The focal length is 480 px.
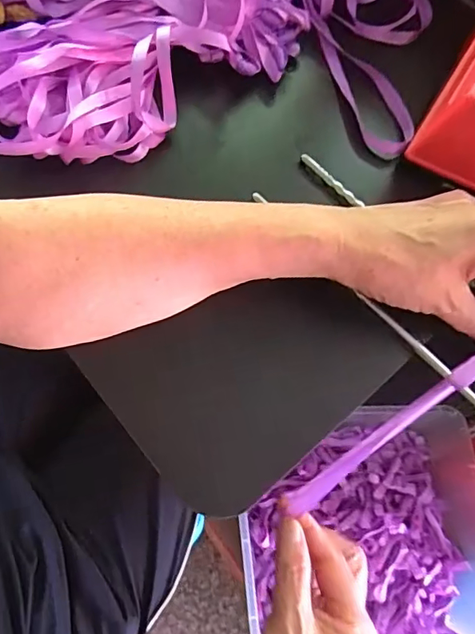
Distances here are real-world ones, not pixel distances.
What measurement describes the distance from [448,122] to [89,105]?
237 millimetres

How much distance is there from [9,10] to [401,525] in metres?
0.723

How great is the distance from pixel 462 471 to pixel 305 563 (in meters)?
0.472

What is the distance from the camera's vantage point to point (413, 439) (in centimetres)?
76.4

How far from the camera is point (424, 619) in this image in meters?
0.697

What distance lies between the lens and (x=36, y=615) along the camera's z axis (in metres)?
0.359

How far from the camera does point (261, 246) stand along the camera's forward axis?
0.275 meters

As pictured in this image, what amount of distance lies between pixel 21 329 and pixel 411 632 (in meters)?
0.642

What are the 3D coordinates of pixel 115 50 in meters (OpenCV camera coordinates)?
(-0.096, -0.201, 0.333)

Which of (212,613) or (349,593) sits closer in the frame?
(349,593)

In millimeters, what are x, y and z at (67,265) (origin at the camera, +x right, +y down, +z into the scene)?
(-98, -30, 247)

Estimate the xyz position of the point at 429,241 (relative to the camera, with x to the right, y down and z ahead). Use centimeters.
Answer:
(9.6, -4.4, 29.1)

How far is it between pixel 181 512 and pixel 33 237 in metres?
0.363

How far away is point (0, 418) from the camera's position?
1.558 ft

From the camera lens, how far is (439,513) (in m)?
0.730

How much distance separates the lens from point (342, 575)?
32.2 cm

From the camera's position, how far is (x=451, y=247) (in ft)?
0.954

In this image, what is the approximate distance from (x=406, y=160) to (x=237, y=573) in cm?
84.7

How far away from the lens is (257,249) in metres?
0.276
